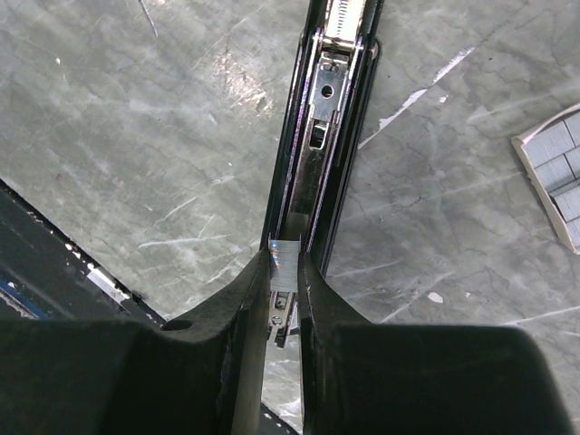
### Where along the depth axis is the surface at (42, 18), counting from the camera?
15.8 cm

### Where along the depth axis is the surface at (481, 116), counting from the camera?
14.5 cm

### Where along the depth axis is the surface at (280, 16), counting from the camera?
14.2 cm

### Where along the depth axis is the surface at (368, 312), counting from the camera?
19.1 cm

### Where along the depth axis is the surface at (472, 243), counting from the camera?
16.6 cm

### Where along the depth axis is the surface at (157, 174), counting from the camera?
17.9 cm

